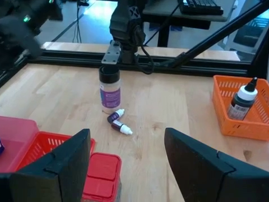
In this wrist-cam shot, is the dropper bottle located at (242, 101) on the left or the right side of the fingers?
Right.
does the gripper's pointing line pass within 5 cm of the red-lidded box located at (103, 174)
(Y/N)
N.
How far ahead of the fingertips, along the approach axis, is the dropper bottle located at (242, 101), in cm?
22.0 cm.
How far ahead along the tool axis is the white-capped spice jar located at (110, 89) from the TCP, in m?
0.280 m.
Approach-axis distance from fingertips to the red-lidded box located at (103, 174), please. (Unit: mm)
99 mm.
